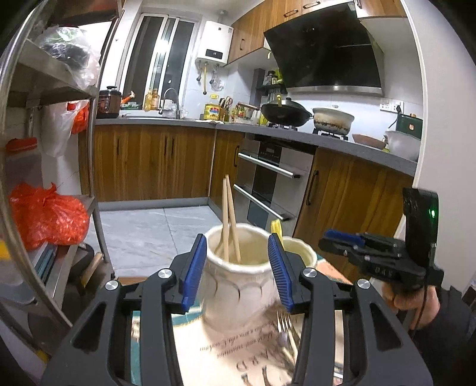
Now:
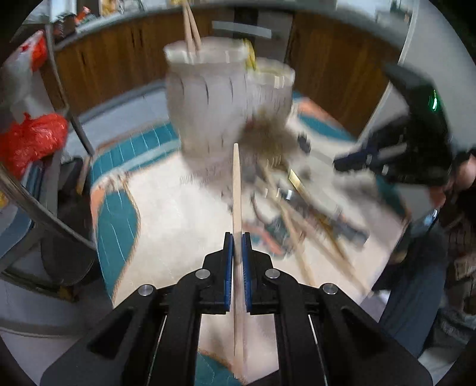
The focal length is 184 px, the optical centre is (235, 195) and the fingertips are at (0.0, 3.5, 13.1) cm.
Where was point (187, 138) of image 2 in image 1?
[212, 313]
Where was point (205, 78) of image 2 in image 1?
[239, 283]
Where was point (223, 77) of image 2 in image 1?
[254, 284]
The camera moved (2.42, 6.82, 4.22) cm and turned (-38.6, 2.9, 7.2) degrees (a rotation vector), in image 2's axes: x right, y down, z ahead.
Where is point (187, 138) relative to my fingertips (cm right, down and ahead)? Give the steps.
In image 1: (212, 313)
Lens distortion: too large to triangulate
Estimated depth ≈ 20.2 cm
Right of the camera ≈ -5.6 cm
Down from the camera ≈ -6.6 cm
From the fingertips = (right, down, depth) - fingertips = (-5.6, -6.6, 20.2) - (0.0, 3.5, 13.1) = (-5.6, -10.1, 7.1) cm
Between the fingers? no
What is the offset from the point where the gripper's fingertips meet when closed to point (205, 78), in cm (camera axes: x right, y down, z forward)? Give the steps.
In image 1: (239, 283)
Lens distortion: too large to triangulate
Estimated depth ≈ 13.6 cm
Right of the camera ≈ -2.6 cm
Down from the camera ≈ -10.3 cm
From the fingertips = (right, down, depth) - fingertips = (-2.6, -10.3, 13.6) - (0.0, 3.5, 13.1) = (-2.6, -13.8, 0.5) cm
Between the fingers? no
